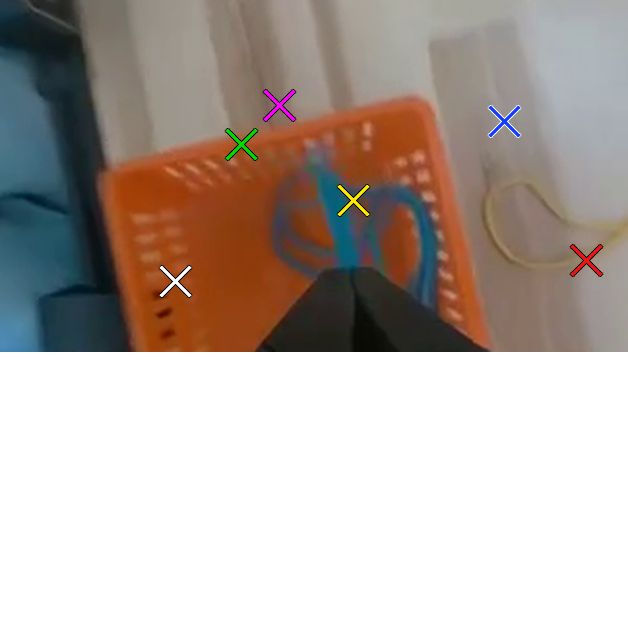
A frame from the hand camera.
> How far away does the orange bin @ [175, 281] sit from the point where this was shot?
The depth is 241 mm.
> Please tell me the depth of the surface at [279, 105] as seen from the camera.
262 mm, roughly.
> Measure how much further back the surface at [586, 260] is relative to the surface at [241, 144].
The surface at [586, 260] is farther by 49 mm.
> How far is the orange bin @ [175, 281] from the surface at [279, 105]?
The distance is about 83 mm.
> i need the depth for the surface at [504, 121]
Roughly 260 mm from the viewpoint.
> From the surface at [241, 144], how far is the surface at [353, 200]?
Roughly 67 mm in a straight line.
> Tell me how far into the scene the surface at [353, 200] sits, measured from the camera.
Somewhere near 257 mm.
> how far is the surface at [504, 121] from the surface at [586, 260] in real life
~65 mm
